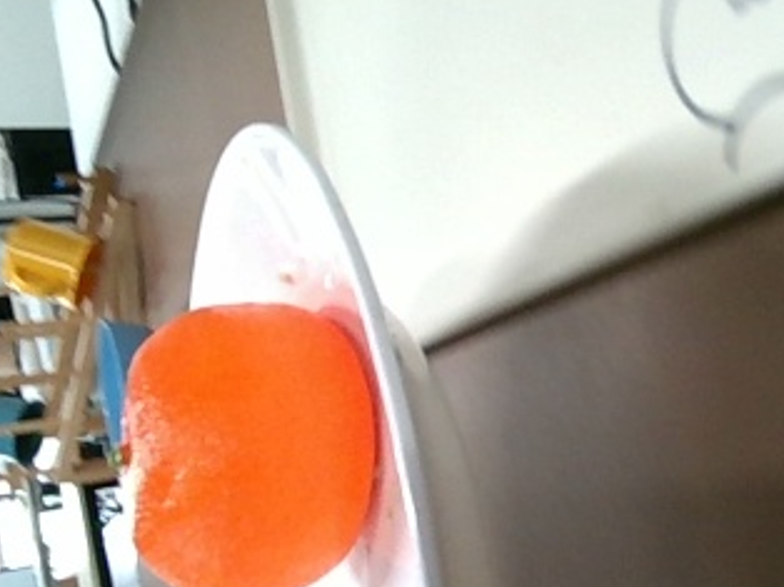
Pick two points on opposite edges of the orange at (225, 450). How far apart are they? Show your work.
True span ≈ 5.4 cm
Edge pixels: (131, 450), (375, 450)
Span in pixels = 375 - 131 = 244 px
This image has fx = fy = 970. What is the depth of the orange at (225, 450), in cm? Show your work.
Distance = focal length · true span / span in pixels = 970 · 5.4 / 244 = 21.5 cm
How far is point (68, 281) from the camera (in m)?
0.895
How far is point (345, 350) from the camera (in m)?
0.230
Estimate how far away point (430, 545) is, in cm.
14.8
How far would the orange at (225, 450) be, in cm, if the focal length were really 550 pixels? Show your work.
Distance = focal length · true span / span in pixels = 550 · 5.4 / 244 = 12.2 cm
